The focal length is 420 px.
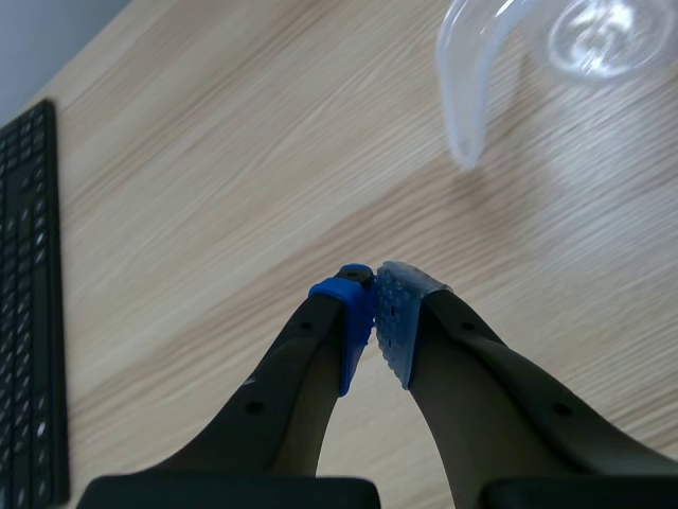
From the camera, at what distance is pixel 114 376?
293 mm

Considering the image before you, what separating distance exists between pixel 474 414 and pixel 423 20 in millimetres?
261

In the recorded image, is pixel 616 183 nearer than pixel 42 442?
Yes

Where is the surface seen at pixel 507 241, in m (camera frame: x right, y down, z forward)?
(0.080, -0.011, 0.201)

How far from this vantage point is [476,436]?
0.080m

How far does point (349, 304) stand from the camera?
0.339 ft

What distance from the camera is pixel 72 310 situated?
0.337m

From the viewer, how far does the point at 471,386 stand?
80mm

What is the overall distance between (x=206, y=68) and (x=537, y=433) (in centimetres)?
37.6

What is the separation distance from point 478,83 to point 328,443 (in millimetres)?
211

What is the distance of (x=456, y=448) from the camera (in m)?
0.089

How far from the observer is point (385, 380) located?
0.208 metres

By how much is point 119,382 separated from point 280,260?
14.9cm

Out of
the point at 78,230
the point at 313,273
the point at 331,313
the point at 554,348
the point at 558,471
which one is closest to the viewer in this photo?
the point at 558,471

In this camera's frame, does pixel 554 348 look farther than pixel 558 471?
Yes

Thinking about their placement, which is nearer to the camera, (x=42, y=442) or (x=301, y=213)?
(x=301, y=213)

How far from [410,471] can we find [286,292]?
11.7cm

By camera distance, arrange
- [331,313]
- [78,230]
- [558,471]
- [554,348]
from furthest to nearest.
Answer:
[78,230] > [554,348] > [331,313] > [558,471]

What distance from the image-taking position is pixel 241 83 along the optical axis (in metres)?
0.326

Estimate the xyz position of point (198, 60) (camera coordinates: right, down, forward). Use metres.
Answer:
(-0.125, -0.176, 0.360)

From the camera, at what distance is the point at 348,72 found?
11.00 inches

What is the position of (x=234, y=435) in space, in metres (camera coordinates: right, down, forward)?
(-0.016, 0.026, 0.062)

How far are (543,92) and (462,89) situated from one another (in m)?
0.043
